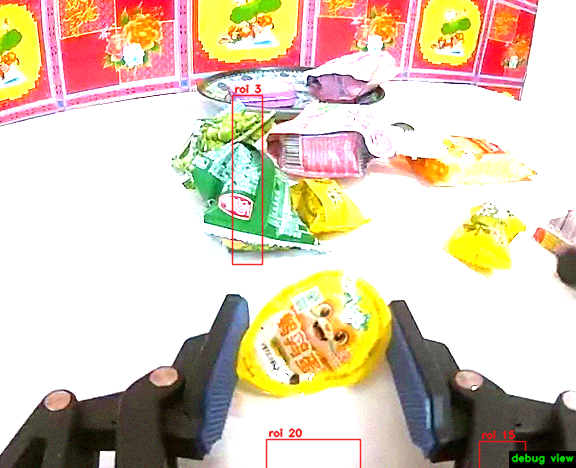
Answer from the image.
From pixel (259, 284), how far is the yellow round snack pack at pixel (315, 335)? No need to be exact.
around 4 centimetres

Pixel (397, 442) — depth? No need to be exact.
around 9 centimetres

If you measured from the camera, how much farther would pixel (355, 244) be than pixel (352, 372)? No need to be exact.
around 6 centimetres

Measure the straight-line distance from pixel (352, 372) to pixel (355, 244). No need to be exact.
around 7 centimetres

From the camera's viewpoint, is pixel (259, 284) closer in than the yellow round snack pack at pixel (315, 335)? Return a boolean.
false

